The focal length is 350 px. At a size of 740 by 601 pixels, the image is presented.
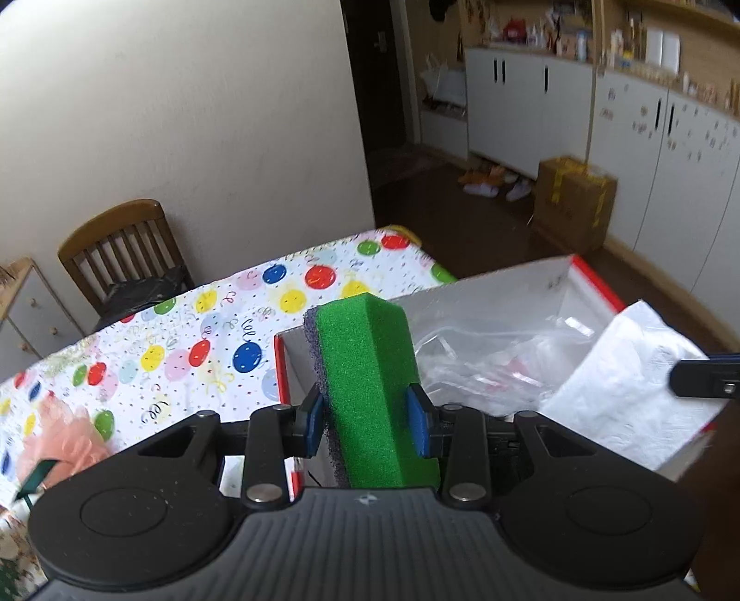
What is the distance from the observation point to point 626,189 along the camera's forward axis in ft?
4.287

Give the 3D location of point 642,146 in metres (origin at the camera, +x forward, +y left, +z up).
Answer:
(1.104, -1.303, 0.764)

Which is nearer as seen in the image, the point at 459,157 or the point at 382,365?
the point at 382,365

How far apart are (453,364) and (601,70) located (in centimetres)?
180.9

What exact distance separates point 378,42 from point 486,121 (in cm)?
119.4

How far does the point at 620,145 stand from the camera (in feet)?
3.999

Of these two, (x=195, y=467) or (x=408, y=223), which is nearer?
(x=195, y=467)

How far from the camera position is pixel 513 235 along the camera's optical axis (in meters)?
1.776

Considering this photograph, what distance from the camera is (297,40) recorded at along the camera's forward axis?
33.28 inches

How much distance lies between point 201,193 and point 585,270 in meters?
1.113

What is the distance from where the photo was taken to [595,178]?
1337mm

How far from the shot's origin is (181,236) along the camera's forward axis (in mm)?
1068

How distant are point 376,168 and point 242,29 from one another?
1.917 meters

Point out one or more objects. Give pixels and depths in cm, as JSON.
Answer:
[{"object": "green sponge", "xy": [370, 370], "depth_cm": 12.2}]

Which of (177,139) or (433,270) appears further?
(177,139)

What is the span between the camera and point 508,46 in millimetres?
1578

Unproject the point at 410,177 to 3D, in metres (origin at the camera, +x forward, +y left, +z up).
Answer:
(2.446, -0.325, 0.976)

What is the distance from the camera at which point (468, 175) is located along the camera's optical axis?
2276 mm
